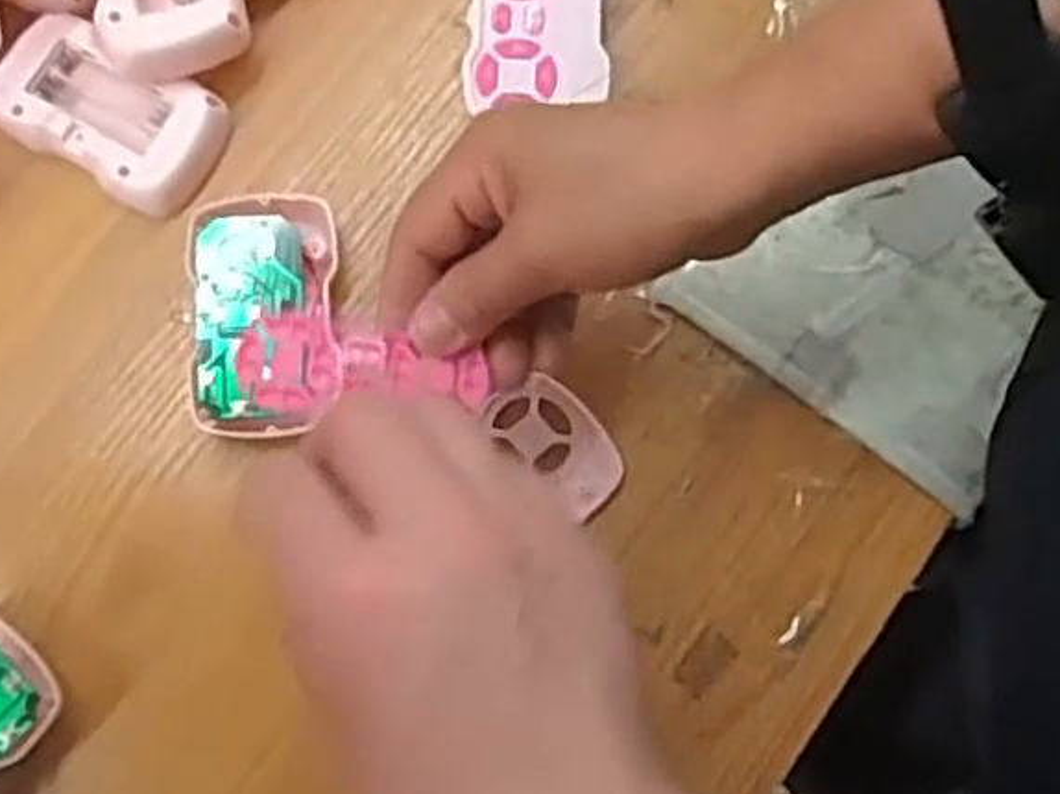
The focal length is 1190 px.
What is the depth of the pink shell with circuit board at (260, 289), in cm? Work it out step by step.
Opposite edges: (262, 195), (262, 440)
Real size ≈ 9.3 cm
Size in the image = 440 − 195 = 245 px
Depth = focal length × real size / size in the image = 1190 × 9.3 / 245 = 45.2 cm
